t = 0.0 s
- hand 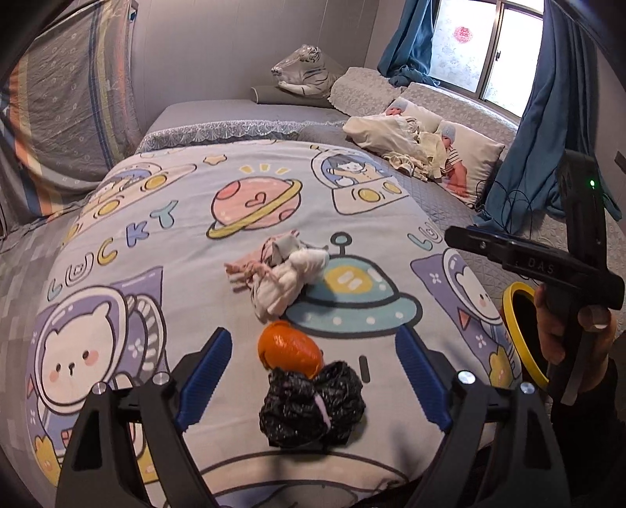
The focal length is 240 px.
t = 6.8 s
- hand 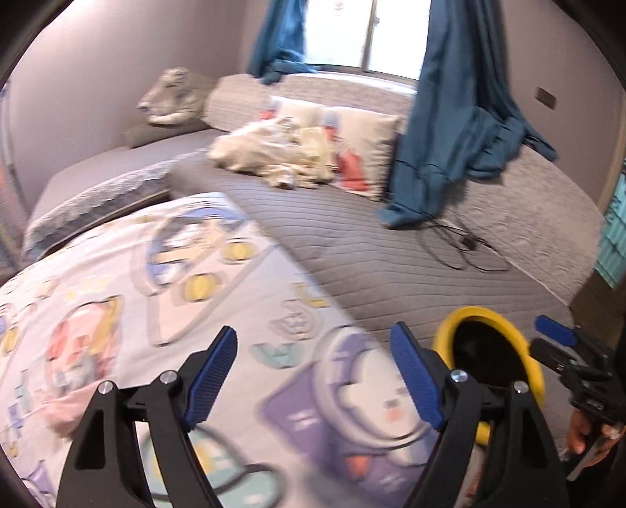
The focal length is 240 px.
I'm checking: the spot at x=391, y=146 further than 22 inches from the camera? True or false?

true

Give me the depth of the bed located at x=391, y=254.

That's 25.0 inches.

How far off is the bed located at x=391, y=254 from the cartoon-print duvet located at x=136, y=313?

~23.5 inches

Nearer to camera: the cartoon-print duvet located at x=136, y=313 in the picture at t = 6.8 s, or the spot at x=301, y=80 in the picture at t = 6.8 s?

Pretty sure it's the cartoon-print duvet located at x=136, y=313 in the picture at t = 6.8 s.

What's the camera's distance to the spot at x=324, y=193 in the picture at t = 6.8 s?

Around 34.4 inches.

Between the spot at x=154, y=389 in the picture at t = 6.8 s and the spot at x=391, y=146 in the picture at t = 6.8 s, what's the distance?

Looks like 39.6 inches.

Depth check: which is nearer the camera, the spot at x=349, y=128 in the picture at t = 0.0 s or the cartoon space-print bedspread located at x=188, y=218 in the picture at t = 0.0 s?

Going with the cartoon space-print bedspread located at x=188, y=218 in the picture at t = 0.0 s.

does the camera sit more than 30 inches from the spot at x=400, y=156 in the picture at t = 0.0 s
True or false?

true

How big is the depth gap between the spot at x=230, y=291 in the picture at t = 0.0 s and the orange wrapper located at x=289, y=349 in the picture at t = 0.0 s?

Something like 2.6 inches.

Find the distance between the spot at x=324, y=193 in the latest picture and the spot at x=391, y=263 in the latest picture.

Approximately 16.1 inches.

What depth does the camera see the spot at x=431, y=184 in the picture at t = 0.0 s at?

Looks like 37.9 inches.

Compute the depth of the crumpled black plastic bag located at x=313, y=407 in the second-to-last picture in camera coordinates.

It's about 5.4 inches away.

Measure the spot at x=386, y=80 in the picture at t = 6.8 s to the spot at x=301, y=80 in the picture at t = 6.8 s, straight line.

Approximately 20.5 inches.

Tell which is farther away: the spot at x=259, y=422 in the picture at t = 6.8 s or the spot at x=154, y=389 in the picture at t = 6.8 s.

The spot at x=259, y=422 in the picture at t = 6.8 s sits farther back.

